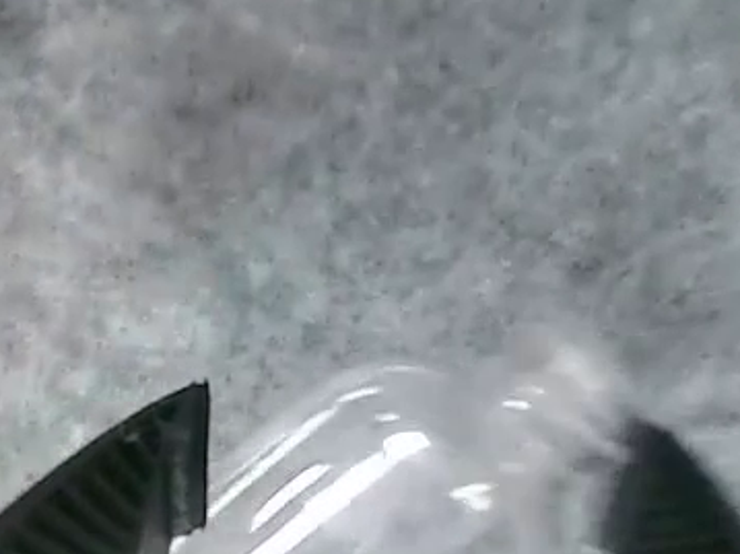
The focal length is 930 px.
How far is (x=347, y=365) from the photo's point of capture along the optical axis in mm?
138

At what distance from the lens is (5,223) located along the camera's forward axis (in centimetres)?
13.6

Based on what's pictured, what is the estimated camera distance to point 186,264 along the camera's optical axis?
135mm

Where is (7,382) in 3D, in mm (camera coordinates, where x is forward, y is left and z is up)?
(144, 58, -17)

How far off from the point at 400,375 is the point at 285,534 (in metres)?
0.034

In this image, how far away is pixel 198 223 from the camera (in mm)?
133

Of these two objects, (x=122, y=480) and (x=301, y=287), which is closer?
(x=122, y=480)

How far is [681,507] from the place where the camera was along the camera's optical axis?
111 mm

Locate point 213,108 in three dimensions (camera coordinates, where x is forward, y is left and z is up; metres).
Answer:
(0.128, 0.022, 0.024)

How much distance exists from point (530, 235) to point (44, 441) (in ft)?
0.272

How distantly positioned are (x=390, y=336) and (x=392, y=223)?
1.7cm

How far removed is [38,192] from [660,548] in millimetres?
96

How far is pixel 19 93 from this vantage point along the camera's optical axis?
0.427 feet

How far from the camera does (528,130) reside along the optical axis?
126mm

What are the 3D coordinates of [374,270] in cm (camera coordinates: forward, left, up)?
(13.3, -0.1, 0.1)

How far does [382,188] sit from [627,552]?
5.6 cm

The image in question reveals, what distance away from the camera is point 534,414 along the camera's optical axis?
0.139 metres

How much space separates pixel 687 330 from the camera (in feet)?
0.439

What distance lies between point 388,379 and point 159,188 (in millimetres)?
44

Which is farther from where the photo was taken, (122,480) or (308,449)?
(308,449)
